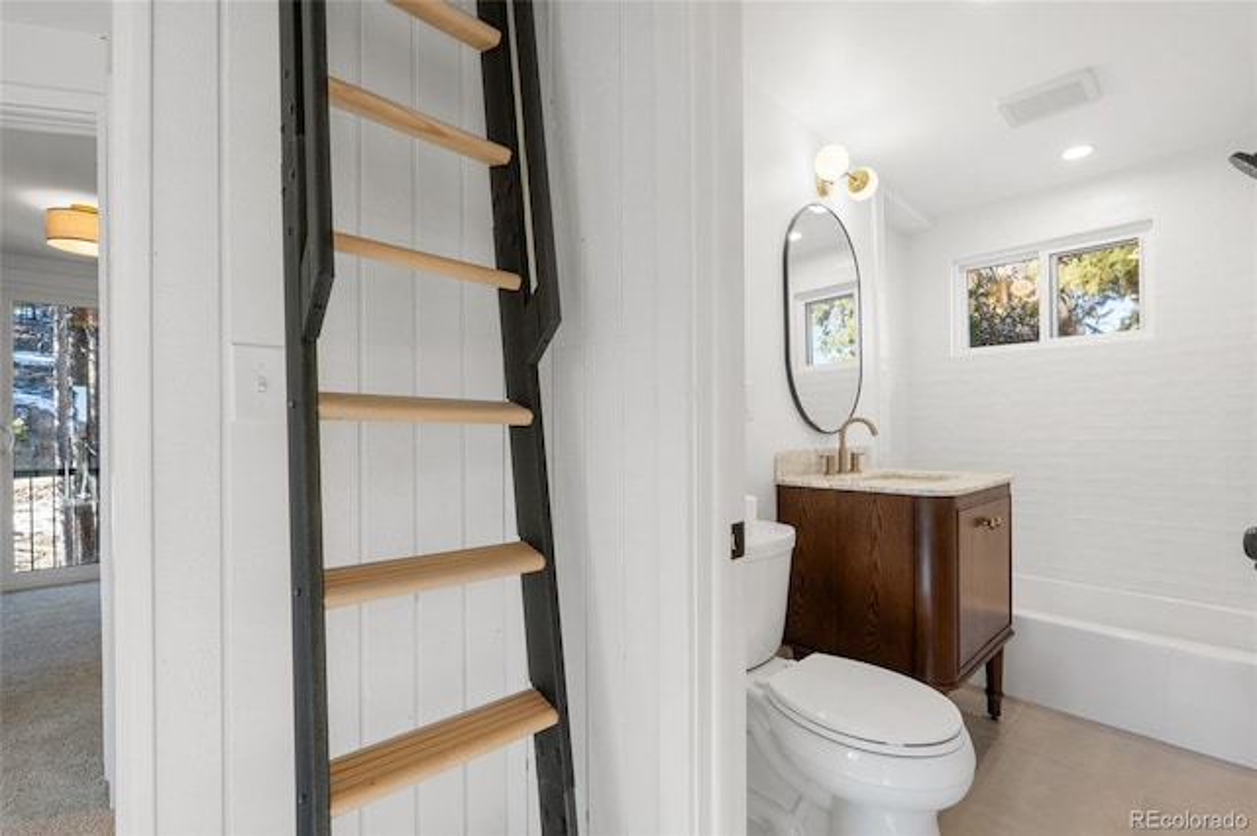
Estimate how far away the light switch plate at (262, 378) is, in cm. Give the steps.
Edges: (258, 346), (258, 420)
Actual size ~ 12.2 cm
Size in the image = 420 - 346 = 74 px
Focal length ~ 600 px
Depth = focal length * actual size / size in the image = 600 * 12.2 / 74 = 98.9 cm
